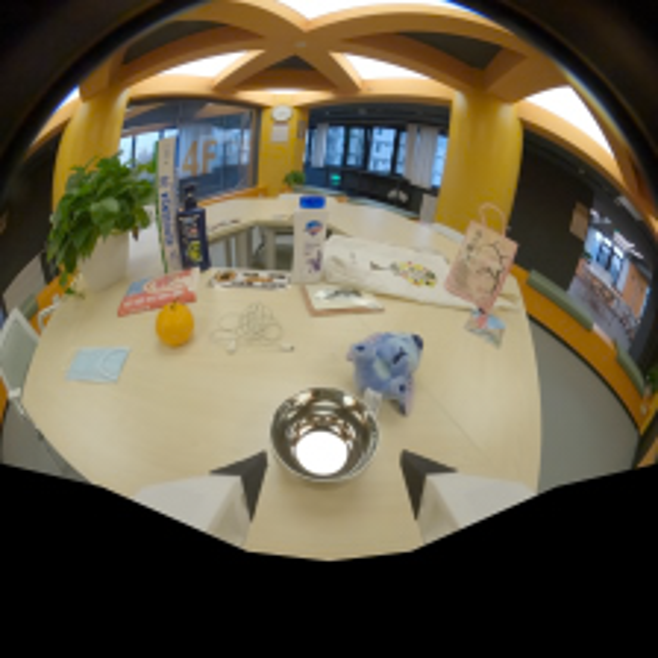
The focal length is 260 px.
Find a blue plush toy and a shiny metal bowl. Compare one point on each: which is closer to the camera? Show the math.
Blue plush toy: at (386, 365), depth ≈ 32.5 cm
Shiny metal bowl: at (324, 433), depth ≈ 26.6 cm
Comparison: 26.6 < 32.5
Closer: shiny metal bowl
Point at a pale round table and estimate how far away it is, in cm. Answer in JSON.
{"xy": [133, 418], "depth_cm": 26.6}
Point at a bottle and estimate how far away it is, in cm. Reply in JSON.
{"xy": [309, 236], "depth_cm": 52.5}
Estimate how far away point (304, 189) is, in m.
4.271
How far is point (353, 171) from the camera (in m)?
4.759
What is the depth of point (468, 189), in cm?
208.9
